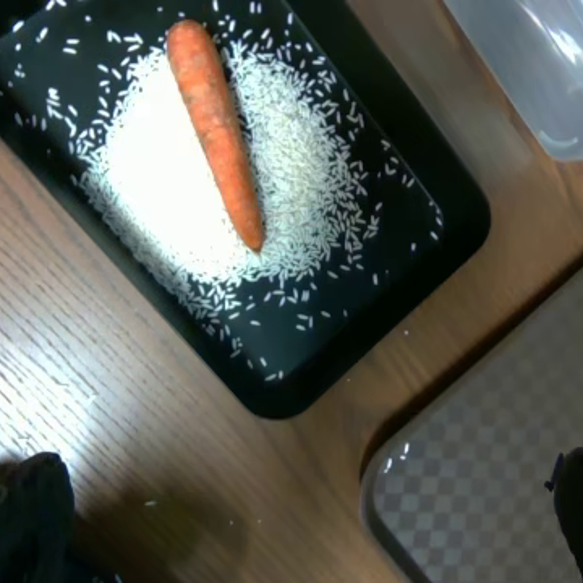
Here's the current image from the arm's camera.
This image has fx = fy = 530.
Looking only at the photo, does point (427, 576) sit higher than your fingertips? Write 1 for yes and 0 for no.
0.

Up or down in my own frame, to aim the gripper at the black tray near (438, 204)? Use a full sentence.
For pointing at the black tray near (438, 204), the required vertical shift in the gripper's frame is down.

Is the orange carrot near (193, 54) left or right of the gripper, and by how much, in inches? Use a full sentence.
Laterally, the orange carrot near (193, 54) lies away from the gripper tips by 2.5 in to the left.

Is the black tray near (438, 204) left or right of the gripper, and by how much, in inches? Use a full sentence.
Laterally, the black tray near (438, 204) lies away from the gripper tips by 3.3 in to the right.

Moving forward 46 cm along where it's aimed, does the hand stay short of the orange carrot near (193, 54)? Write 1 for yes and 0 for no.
0

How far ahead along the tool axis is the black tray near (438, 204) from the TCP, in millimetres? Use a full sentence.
Counting only the direction the gripper points, the black tray near (438, 204) is ahead of the jaw tips by 264 mm.

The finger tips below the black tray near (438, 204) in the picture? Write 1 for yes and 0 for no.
1.

